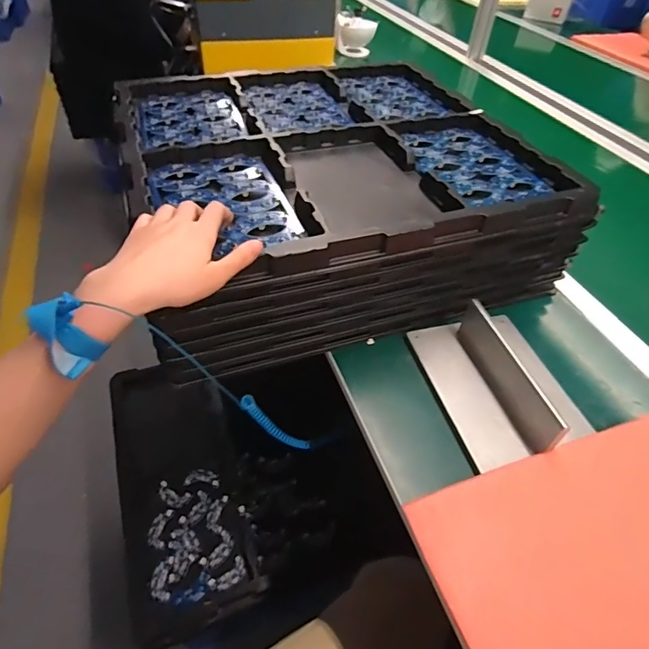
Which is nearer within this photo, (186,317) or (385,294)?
(186,317)

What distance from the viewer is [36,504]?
3.630ft

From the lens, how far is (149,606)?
26.54 inches

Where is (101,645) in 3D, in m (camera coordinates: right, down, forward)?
(-0.453, 0.651, 0.902)

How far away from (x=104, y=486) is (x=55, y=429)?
205 millimetres

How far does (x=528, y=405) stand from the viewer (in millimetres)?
440

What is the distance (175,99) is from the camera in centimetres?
70.4

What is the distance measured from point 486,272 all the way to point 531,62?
191.6 cm

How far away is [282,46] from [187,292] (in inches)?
38.43

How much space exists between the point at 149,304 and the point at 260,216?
0.636ft

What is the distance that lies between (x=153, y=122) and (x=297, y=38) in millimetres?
628

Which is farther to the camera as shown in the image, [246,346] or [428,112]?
[428,112]

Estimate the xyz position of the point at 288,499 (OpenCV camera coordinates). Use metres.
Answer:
(-0.064, 0.307, 0.779)

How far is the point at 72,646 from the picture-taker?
932 mm

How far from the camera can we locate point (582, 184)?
54.1 centimetres

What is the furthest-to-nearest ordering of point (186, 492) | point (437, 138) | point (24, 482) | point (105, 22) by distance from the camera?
point (105, 22) > point (24, 482) > point (186, 492) > point (437, 138)

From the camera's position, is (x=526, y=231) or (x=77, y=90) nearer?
(x=526, y=231)

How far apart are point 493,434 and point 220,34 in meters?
1.04

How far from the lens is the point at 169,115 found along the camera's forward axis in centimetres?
66.4

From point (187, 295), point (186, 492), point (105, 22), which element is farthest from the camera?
point (105, 22)

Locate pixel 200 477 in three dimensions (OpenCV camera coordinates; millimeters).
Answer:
(-228, 279, 813)

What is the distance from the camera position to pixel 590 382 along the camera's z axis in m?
0.52

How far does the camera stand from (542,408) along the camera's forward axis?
1.393 feet
